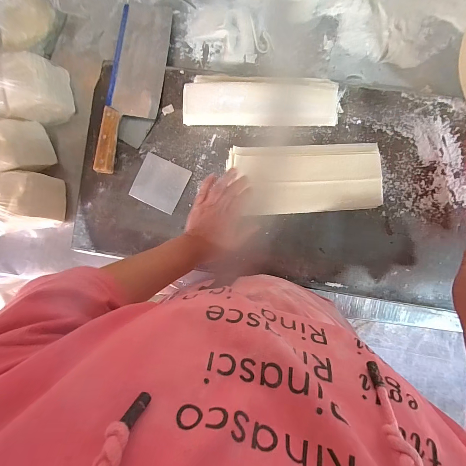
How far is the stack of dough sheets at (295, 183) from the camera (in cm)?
46.9
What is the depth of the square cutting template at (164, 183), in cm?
48.9
